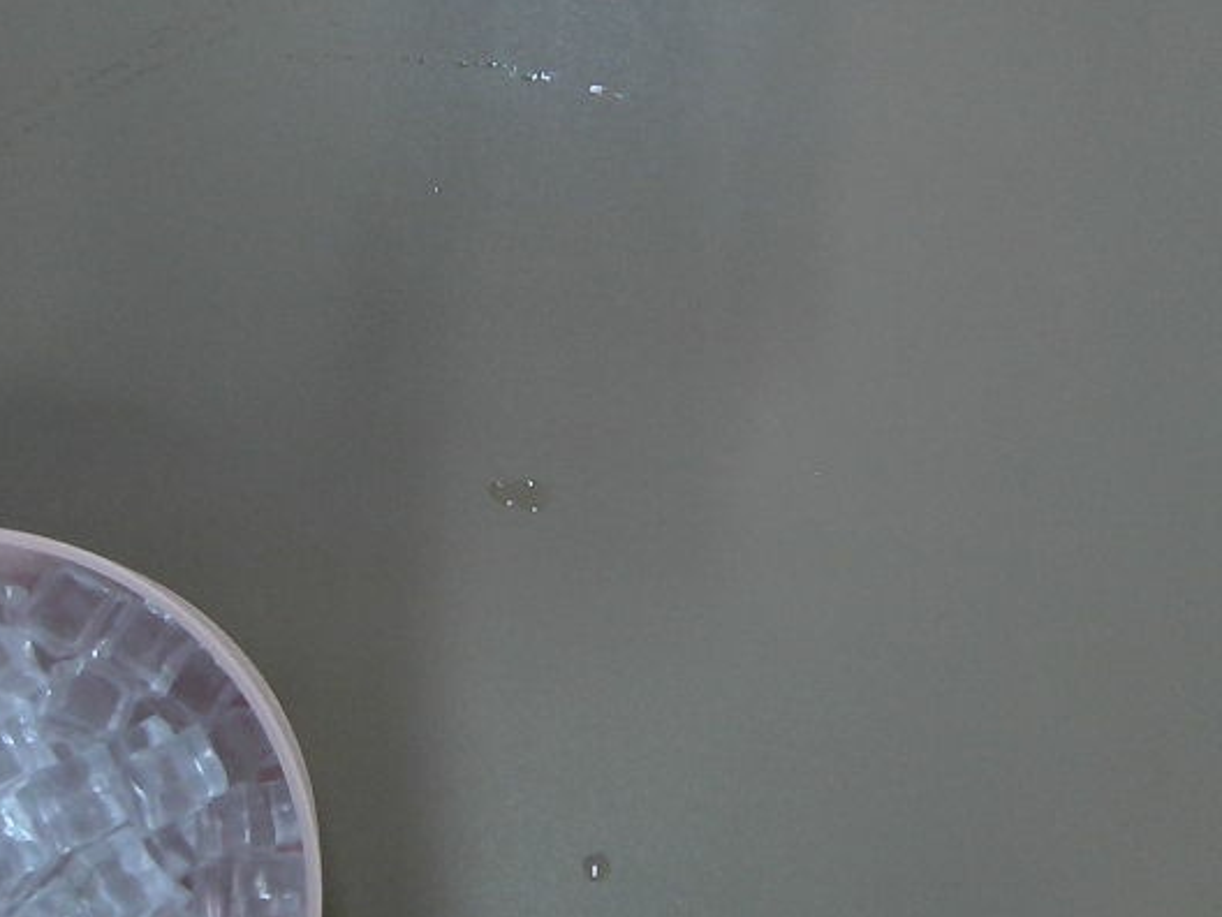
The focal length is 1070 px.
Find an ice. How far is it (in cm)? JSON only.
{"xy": [179, 776], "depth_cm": 31.7}
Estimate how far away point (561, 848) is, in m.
0.377
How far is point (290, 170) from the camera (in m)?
0.391
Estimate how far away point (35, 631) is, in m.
0.317
